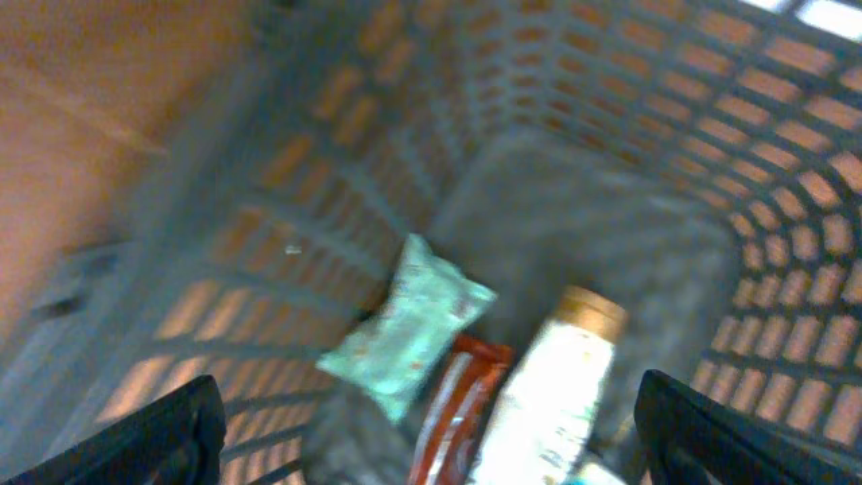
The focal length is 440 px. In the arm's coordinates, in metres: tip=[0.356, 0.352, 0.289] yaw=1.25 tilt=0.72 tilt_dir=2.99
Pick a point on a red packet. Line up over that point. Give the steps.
Red packet: pixel (480, 361)
Where the gripper would land: (477, 368)
Error right in the image: about 0.002 m
Error up in the image: about 0.005 m
Image right, in the arm's axes = (cos(yaw), sin(yaw)) = (cos(1.25), sin(1.25)) = (0.315, 0.949)
Image up, in the arm's axes = (-sin(yaw), cos(yaw)) = (-0.949, 0.315)
Move = error right * image right + error up * image up = 0.002 * (0.315, 0.949) + 0.005 * (-0.949, 0.315) = (-0.004, 0.003) m
New position = tip + move = (0.356, 0.352) + (-0.004, 0.003) = (0.352, 0.355) m
Length of the move = sqrt((-0.004)^2 + 0.003^2) = 0.005 m
Lined up to begin with (within 0.02 m)? 0.005 < 0.02, so yes
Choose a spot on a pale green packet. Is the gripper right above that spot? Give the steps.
Pale green packet: pixel (387, 354)
Where the gripper would land: (477, 368)
Error right in the image: about -0.064 m
Error up in the image: about 0.009 m
Image right, in the arm's axes = (cos(yaw), sin(yaw)) = (cos(1.25), sin(1.25)) = (0.315, 0.949)
Image up, in the arm's axes = (-sin(yaw), cos(yaw)) = (-0.949, 0.315)
Move = error right * image right + error up * image up = -0.064 * (0.315, 0.949) + 0.009 * (-0.949, 0.315) = (-0.029, -0.058) m
New position = tip + move = (0.356, 0.352) + (-0.029, -0.058) = (0.327, 0.294) m
Length of the move = sqrt((-0.029)^2 + (-0.058)^2) = 0.065 m
Lined up (within 0.02 m)? 0.065 >= 0.02, so no
